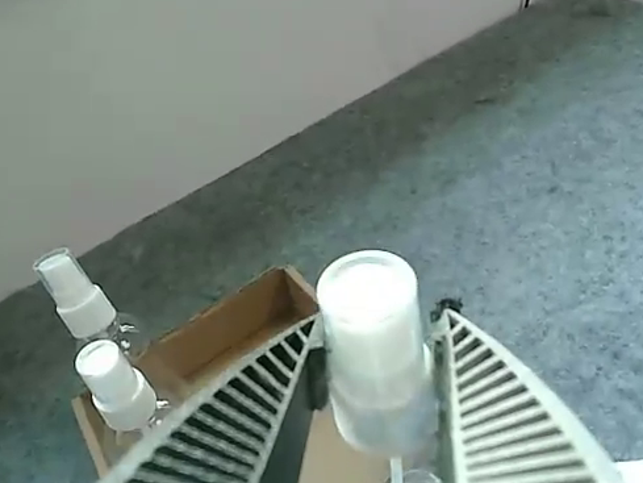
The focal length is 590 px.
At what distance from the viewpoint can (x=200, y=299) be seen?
1.444ft

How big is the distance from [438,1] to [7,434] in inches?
20.20

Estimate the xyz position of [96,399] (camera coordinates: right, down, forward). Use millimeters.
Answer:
(-91, 64, 247)

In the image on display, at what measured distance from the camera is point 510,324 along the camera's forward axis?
0.38 metres

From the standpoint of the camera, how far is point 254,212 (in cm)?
49.6

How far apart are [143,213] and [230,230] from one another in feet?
0.27

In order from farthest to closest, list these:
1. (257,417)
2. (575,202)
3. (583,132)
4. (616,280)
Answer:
(583,132) > (575,202) > (616,280) > (257,417)

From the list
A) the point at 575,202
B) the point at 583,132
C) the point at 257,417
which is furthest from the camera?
the point at 583,132

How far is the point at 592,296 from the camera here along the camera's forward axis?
0.38 meters

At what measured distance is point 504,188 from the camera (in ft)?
1.53

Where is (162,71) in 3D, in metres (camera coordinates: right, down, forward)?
(-0.120, -0.128, 0.453)

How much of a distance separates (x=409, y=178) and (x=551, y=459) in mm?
418

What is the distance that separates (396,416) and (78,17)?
37.2 centimetres

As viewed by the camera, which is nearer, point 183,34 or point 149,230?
point 183,34

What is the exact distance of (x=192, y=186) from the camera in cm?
52.4

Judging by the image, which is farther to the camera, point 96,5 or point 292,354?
point 96,5

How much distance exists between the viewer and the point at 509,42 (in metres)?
0.61

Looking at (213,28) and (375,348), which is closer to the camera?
(375,348)

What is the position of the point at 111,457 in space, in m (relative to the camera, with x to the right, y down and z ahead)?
(-0.113, 0.116, 0.326)

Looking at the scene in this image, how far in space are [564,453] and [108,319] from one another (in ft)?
0.82

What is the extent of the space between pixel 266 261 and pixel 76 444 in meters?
0.17

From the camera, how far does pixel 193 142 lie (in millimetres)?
502

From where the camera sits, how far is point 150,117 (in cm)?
46.7
